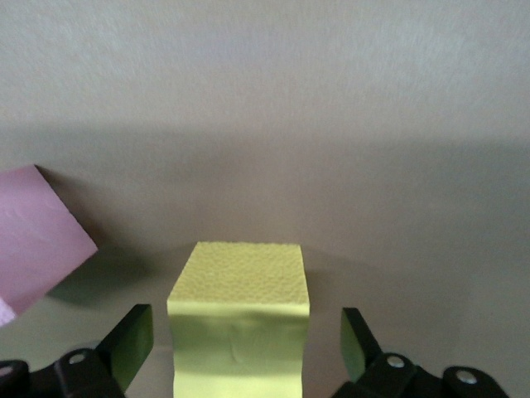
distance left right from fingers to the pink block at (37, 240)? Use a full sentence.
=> The side offset from the fingertips to the pink block at (37, 240) works out to 99 mm to the left.
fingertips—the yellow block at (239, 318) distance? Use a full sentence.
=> The straight-line distance between the gripper tips and the yellow block at (239, 318) is 35 mm.
